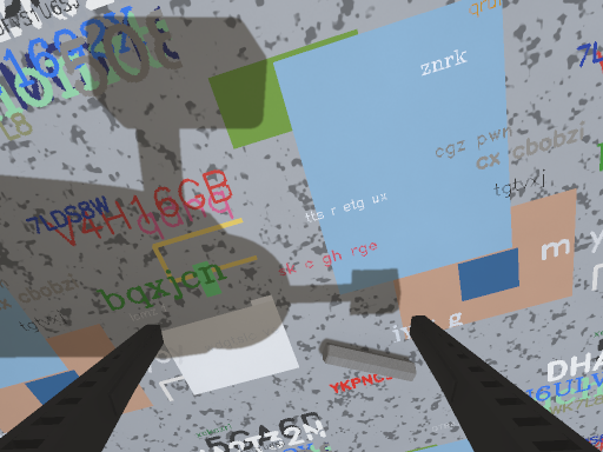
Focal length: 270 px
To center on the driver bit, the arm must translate right.
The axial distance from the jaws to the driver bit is 0.3 inches.
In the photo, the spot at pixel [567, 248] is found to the right of the gripper.
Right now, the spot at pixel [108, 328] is 3.4 inches from the gripper tips.
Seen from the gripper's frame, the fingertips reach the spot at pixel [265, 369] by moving 0.5 inches to the left, 1.5 inches down and 0.6 inches forward.
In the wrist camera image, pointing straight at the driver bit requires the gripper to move down.
